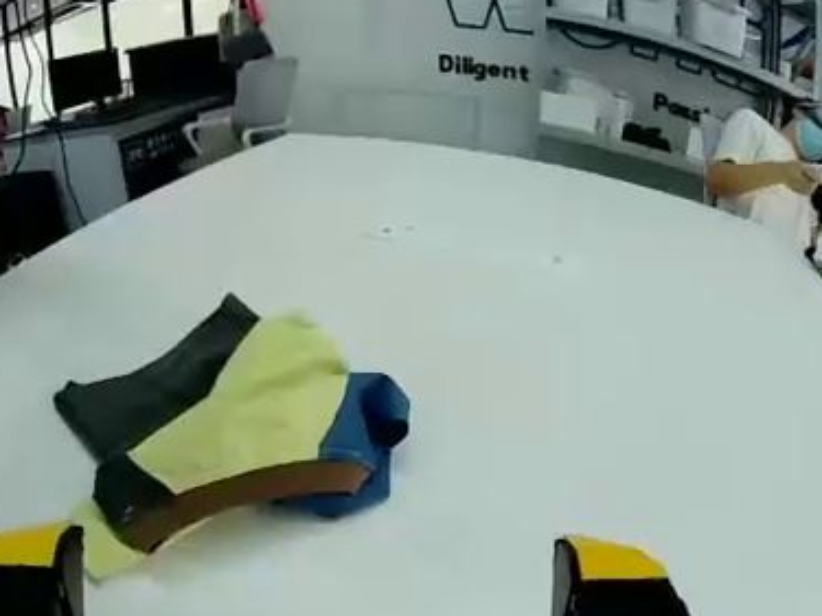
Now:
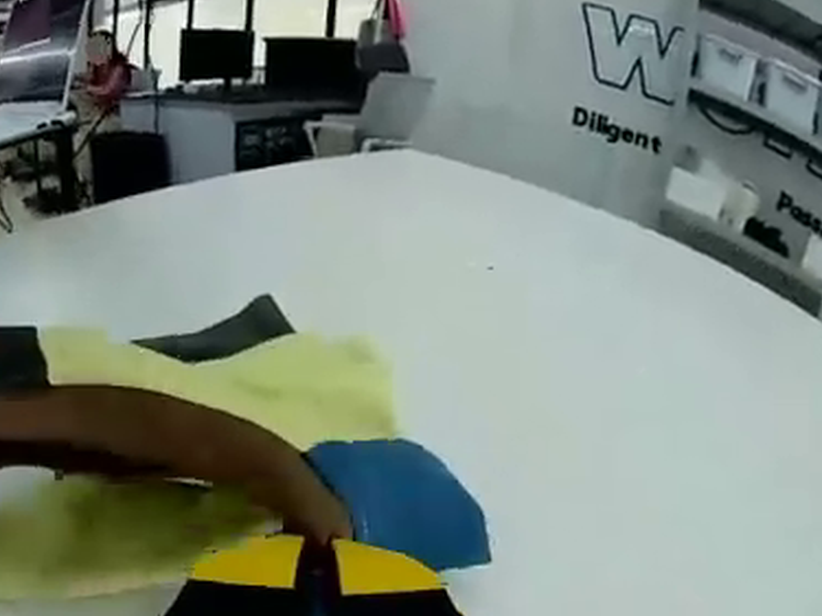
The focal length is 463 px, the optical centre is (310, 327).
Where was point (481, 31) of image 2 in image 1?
[336, 2]
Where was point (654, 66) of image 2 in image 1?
[510, 2]
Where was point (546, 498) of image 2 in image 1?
[470, 394]
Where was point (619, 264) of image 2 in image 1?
[499, 199]
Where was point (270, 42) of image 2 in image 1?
[133, 53]
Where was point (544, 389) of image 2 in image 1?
[450, 317]
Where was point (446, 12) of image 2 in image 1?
out of view
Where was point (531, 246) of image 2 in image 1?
[418, 203]
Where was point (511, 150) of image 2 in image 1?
[385, 114]
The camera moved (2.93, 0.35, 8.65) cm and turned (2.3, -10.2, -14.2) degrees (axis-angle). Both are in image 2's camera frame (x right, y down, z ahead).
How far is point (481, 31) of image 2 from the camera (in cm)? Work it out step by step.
Match in image 1: (336, 2)
Lens distortion: too large to triangulate
Estimated depth: about 202.4 cm
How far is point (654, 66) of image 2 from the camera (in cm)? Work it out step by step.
Match in image 1: (510, 2)
Lens distortion: too large to triangulate
Estimated depth: about 163.1 cm
